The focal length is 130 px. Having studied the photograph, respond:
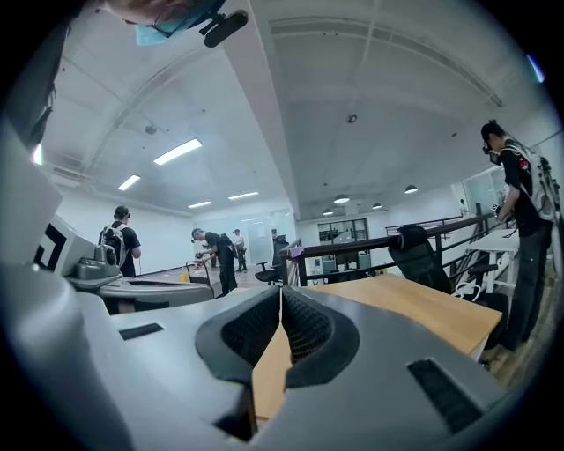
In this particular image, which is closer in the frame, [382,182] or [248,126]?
[248,126]

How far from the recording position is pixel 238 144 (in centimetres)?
283.2

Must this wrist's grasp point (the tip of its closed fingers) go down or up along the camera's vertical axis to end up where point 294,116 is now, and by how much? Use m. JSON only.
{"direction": "up", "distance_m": 2.107}

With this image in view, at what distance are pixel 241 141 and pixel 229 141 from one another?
290 millimetres

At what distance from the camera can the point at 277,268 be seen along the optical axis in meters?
2.33

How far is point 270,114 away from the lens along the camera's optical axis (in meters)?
0.96

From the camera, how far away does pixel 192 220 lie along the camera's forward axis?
219.94 inches

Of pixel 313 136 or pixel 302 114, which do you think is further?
pixel 313 136

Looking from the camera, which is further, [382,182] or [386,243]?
[382,182]

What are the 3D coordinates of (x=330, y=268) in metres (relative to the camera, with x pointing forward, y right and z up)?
(5.918, 2.207, -2.149)

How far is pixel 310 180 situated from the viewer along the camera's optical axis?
178.69 inches

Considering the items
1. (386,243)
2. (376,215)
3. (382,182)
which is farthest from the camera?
(376,215)

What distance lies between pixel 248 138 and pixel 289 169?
5.229ft

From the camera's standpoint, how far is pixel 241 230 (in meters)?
5.42

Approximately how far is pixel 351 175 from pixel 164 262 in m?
7.76

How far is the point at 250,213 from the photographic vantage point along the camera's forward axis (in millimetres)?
5520

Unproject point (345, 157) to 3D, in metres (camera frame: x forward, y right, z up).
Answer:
(3.368, 1.786, 1.883)

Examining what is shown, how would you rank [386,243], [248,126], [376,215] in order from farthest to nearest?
1. [376,215]
2. [248,126]
3. [386,243]

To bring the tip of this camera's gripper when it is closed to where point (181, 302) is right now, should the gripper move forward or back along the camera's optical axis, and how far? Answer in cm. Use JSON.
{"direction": "back", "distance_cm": 2.4}

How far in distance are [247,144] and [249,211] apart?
10.106 feet

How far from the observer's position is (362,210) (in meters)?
5.52

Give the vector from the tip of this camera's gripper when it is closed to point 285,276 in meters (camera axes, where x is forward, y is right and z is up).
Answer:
(0.939, 0.021, -0.385)

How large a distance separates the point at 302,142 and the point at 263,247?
4008 mm

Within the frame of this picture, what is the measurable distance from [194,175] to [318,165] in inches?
152.91

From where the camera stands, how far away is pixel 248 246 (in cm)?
530.3

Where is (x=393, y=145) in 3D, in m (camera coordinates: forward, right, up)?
(2.723, 3.033, 2.131)

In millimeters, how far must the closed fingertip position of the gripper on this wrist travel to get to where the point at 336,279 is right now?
1090
